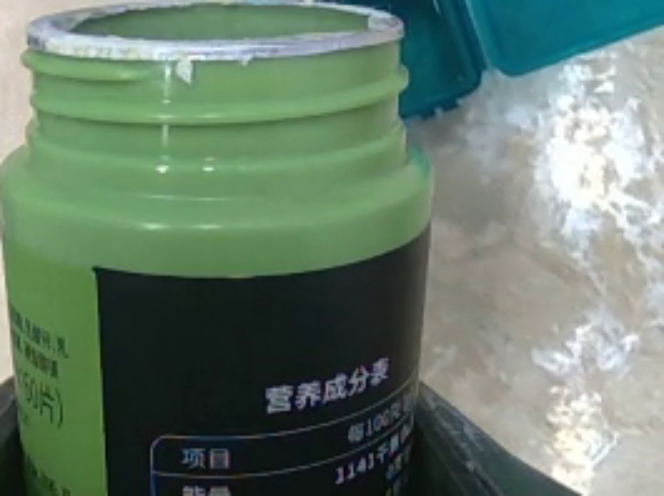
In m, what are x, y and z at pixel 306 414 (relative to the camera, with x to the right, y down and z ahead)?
(-0.003, 0.017, 0.100)

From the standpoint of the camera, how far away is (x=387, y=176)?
10.2 cm

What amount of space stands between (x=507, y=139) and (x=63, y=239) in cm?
14.0

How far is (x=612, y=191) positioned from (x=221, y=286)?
14.2 centimetres

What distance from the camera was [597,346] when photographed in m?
0.221

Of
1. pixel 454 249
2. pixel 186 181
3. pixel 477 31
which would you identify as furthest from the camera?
pixel 454 249

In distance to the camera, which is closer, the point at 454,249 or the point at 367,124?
the point at 367,124

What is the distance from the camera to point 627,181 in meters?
0.216

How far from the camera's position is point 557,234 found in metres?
0.219

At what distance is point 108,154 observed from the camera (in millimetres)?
93

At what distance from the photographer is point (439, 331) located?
22.5 cm

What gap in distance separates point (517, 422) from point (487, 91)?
74 mm

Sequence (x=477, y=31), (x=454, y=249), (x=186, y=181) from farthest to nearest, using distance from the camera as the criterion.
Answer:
(x=454, y=249) → (x=477, y=31) → (x=186, y=181)

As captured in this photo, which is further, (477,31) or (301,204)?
(477,31)

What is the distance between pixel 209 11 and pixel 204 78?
0.105 feet

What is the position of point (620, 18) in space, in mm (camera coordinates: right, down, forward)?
(49, -39, 175)

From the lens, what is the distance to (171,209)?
0.091 meters

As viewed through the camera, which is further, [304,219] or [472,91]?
[472,91]

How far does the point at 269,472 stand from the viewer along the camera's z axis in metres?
0.101

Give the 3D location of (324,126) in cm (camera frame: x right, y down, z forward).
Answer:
(-0.1, -1.1, 9.5)

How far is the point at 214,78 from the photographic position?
8.9 cm

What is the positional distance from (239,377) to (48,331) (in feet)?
0.066
